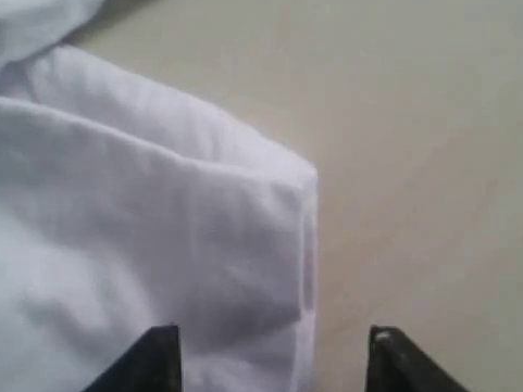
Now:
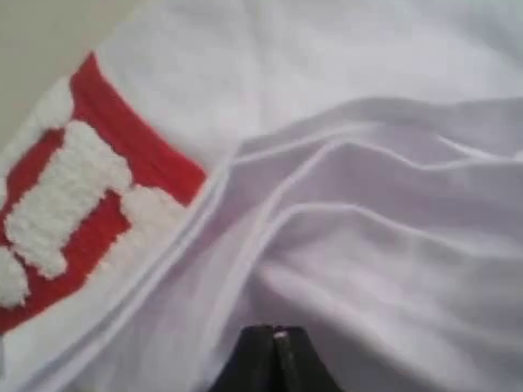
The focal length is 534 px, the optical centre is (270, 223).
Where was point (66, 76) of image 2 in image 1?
out of view
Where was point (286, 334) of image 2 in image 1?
on the gripper
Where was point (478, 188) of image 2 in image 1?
out of view
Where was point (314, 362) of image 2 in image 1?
on the gripper
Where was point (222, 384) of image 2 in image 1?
on the gripper
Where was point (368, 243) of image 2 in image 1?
out of view
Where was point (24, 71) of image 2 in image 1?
out of view
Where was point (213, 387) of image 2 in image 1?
on the gripper
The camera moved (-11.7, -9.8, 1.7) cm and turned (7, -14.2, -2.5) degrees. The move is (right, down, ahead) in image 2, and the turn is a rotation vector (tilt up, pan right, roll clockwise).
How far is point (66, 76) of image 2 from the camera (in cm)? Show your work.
Match in image 1: out of view, so can't triangulate
Estimated depth: about 19.8 cm
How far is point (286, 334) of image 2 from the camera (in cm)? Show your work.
Match in image 1: it moves with the camera, so can't triangulate
Estimated depth: about 10.9 cm
